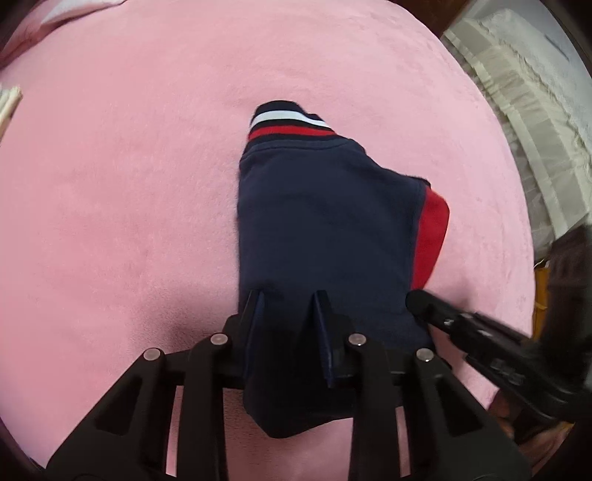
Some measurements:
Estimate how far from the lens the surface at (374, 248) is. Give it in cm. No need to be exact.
13 cm
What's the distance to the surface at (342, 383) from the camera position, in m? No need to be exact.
0.06 m
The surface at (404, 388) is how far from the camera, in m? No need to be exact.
0.06 m
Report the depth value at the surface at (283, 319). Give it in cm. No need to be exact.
11 cm
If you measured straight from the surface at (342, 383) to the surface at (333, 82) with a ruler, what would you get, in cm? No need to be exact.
24 cm
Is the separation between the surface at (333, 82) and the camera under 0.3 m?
yes
